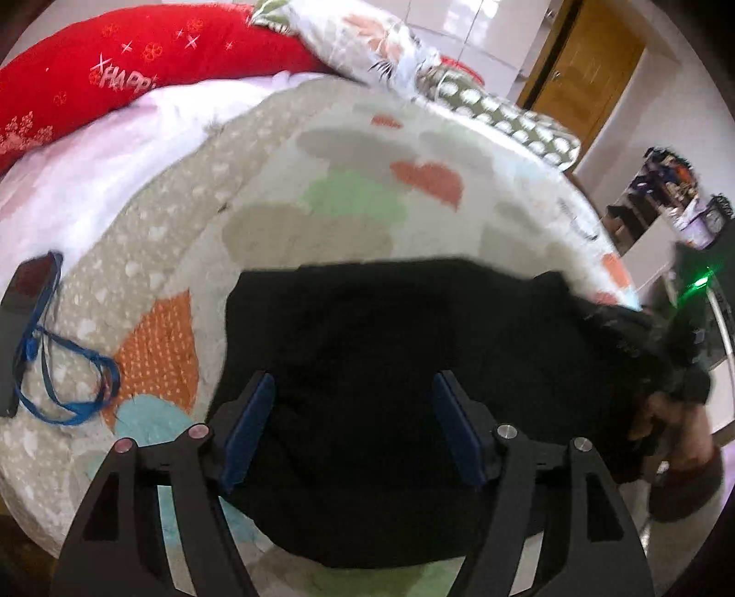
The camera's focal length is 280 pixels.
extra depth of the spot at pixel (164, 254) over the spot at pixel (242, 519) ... 7 cm.
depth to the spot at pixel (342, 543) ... 10 cm.
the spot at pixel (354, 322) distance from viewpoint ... 16 cm.
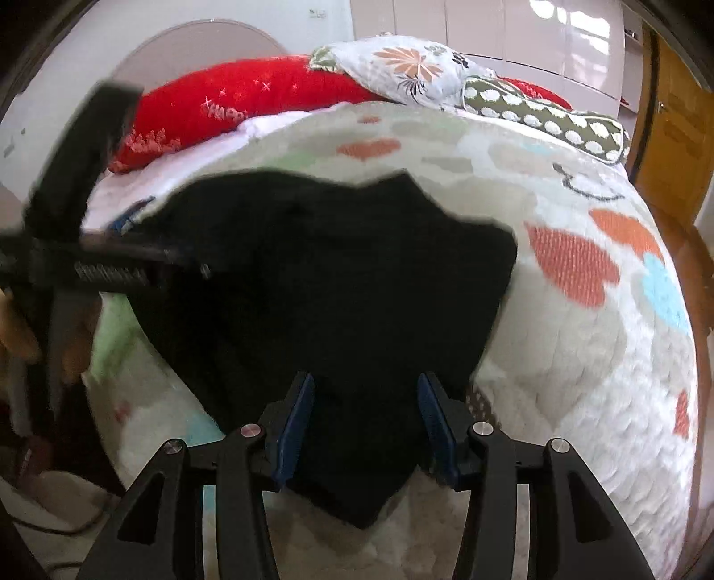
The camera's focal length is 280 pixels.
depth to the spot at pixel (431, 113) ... 48 cm.
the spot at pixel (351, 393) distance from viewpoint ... 12 cm.
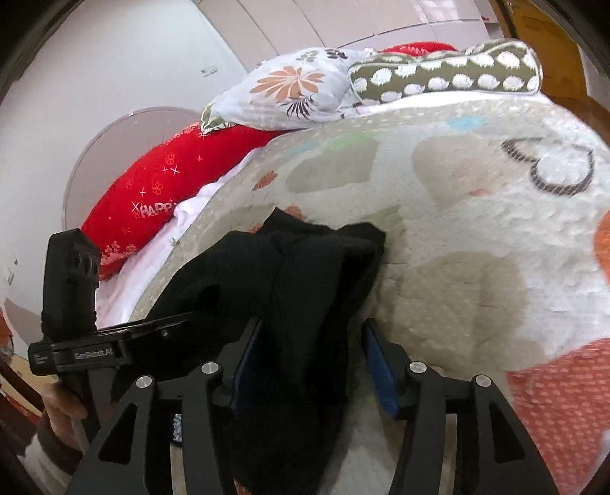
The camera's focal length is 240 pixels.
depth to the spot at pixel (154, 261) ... 48 cm.
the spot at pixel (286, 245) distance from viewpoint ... 15 cm.
